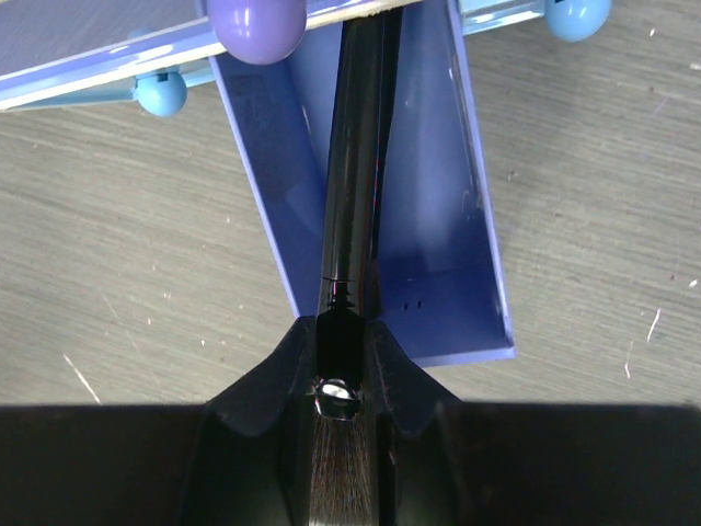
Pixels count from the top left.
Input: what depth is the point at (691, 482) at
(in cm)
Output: 3.1 centimeters
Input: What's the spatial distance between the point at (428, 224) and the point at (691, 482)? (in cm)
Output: 19.4 centimeters
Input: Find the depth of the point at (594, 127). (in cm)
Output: 19.5 centimeters
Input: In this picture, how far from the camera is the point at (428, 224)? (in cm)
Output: 22.1 centimeters
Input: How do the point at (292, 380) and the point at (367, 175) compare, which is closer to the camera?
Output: the point at (292, 380)
